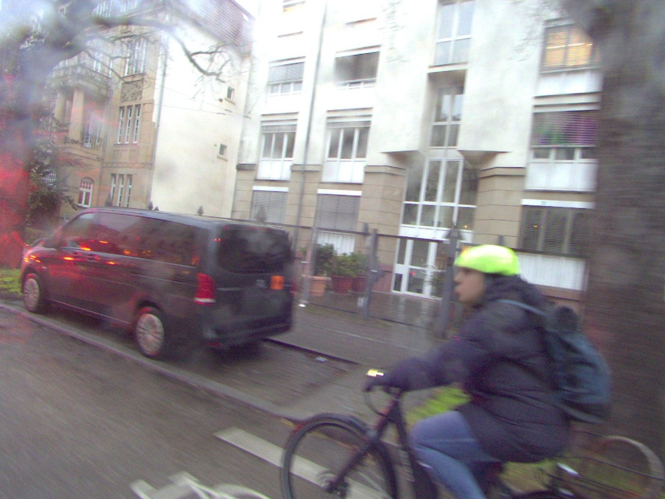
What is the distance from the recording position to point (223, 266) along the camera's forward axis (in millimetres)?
5179

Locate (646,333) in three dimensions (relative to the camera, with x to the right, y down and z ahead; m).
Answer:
(2.43, 0.62, 3.00)

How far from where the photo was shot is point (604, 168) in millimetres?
3273

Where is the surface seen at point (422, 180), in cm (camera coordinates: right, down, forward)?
(378, -280, 1708)

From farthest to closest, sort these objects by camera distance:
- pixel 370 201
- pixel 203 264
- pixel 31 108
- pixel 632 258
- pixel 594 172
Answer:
pixel 370 201, pixel 31 108, pixel 203 264, pixel 594 172, pixel 632 258

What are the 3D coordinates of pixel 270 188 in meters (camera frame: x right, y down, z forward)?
(-2.82, -2.67, 19.09)

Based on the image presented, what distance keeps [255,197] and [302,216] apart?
3022 mm

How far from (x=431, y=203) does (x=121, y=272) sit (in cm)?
1181

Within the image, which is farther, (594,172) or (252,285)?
(252,285)

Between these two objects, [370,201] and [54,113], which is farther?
[54,113]

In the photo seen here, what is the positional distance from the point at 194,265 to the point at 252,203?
49.4 ft

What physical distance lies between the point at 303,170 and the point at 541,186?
31.1 ft

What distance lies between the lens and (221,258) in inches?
200

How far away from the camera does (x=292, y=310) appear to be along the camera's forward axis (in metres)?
6.14

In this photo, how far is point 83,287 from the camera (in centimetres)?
629

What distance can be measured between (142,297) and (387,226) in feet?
37.8

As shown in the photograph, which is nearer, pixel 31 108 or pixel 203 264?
pixel 203 264

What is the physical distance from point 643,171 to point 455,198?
1198cm

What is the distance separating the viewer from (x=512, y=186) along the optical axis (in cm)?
1332

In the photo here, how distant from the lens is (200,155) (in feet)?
89.8

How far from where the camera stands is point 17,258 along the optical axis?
391 inches

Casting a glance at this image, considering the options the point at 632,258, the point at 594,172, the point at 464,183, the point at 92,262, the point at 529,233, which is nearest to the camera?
the point at 632,258

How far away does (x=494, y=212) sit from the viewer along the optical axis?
13563 mm
